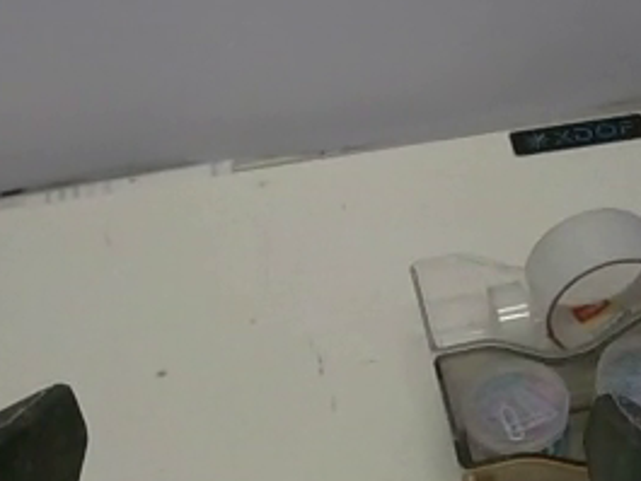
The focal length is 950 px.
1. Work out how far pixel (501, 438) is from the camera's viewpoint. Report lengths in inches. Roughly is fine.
20 in
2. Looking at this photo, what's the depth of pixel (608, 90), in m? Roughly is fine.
0.82 m
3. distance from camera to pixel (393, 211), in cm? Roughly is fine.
74 cm
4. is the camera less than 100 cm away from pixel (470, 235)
Yes
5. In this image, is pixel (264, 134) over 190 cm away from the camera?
No
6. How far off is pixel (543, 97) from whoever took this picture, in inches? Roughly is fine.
33 in
